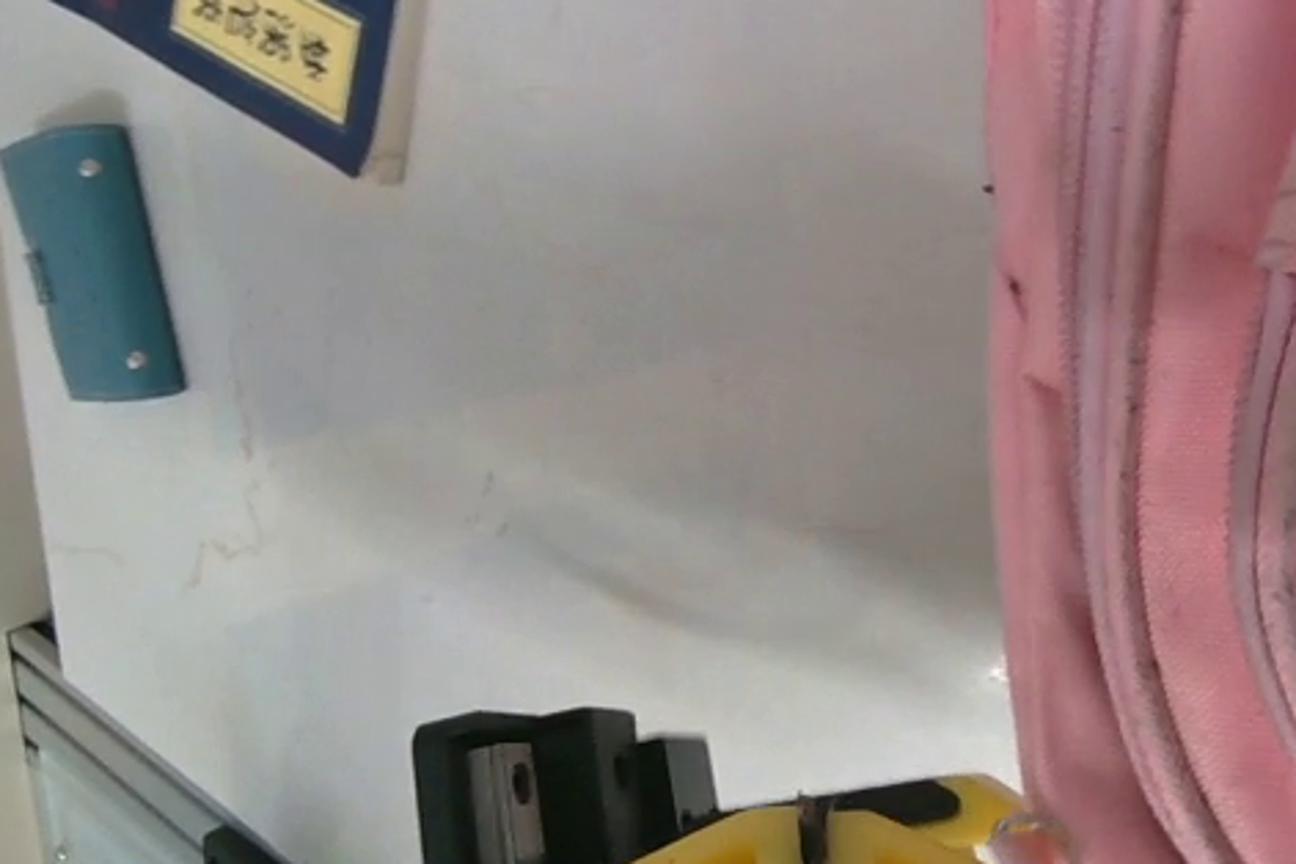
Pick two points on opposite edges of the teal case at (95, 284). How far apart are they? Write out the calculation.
Real size ~ 10.6 cm
Endpoints: (59, 124), (122, 400)
Size in pixels = sqrt((122 - 59)**2 + (400 - 124)**2) = 283 px
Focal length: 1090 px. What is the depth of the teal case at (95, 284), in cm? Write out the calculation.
Distance = focal length * real size / size in pixels = 1090 * 10.6 / 283 = 40.8 cm
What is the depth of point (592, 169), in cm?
28.2
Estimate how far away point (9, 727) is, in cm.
62.5
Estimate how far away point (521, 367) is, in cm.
31.7
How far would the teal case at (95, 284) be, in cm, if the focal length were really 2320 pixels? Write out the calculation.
Distance = focal length * real size / size in pixels = 2320 * 10.6 / 283 = 86.9 cm
